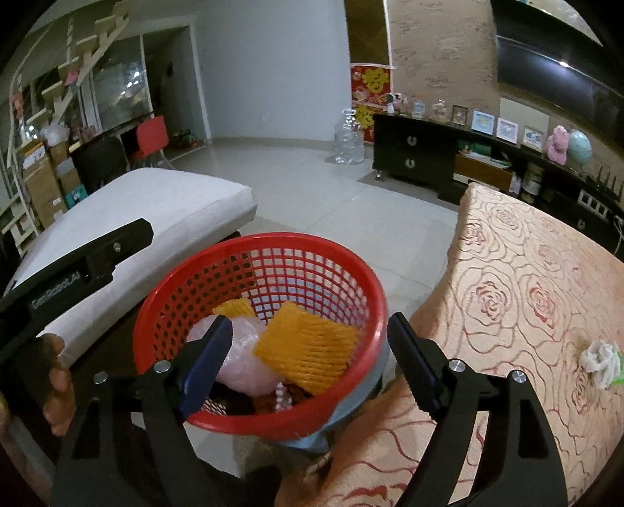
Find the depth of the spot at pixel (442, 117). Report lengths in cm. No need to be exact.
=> 103 cm.
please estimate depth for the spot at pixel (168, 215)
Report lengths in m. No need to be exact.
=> 0.39 m.
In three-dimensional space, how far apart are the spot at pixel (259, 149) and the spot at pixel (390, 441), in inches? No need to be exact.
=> 101 in.
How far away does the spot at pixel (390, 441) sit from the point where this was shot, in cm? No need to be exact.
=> 14 cm.
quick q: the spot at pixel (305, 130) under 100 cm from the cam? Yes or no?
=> No.
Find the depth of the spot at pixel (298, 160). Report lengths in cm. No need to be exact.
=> 189 cm.
